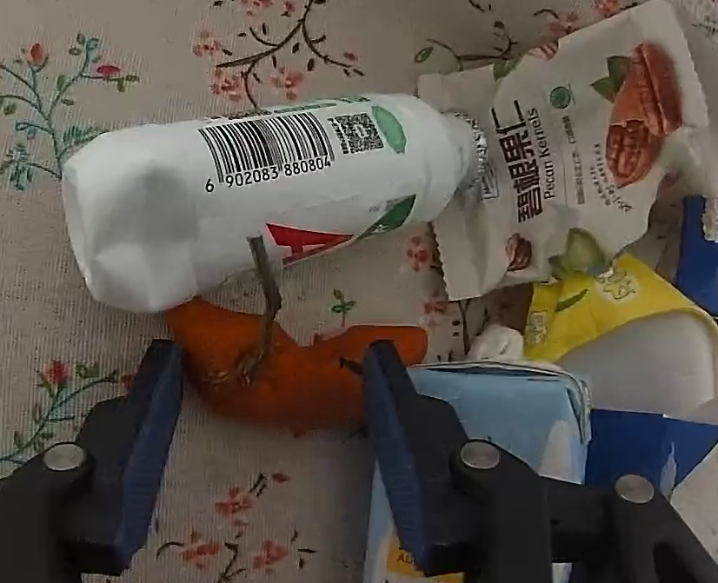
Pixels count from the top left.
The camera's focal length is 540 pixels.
Q: Do you think the surface at (78, 160) or the surface at (254, 68) is closer to the camera?
A: surface at (78, 160)
Q: I need to know if the surface at (11, 307) is closer than 50 mm to the camera.
A: No
Q: Report the depth value at the surface at (142, 310). Give it in millimeters. Number only.
A: 105
Q: Work out how far the surface at (336, 287) is from the camera's viewpoint. Give it in millimeters. Number only.
A: 156
Q: Looking at this photo, what's the depth of the surface at (503, 439) (millimeters)? Number only.
A: 117
Q: How far is the surface at (238, 122) from where the picture was taken (millimeters)? Number only.
A: 107
